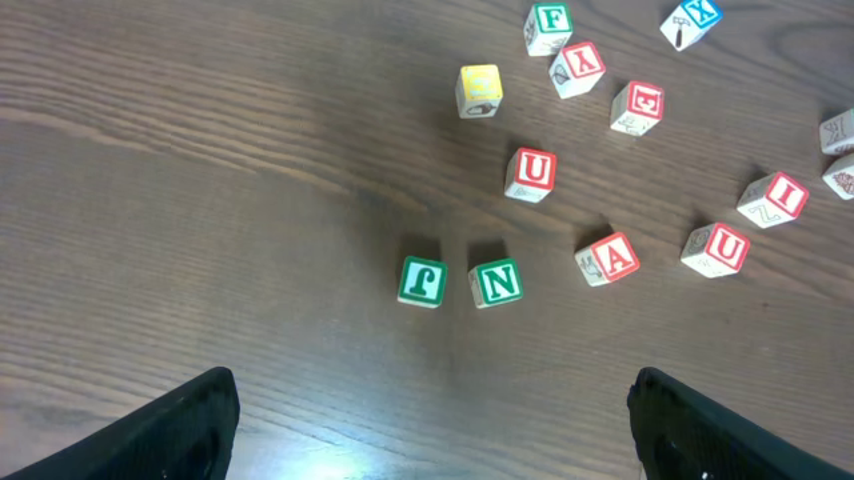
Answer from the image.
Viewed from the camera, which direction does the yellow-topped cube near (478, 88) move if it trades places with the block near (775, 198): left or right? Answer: Right.
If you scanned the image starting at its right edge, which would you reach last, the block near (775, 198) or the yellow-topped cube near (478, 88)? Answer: The yellow-topped cube.
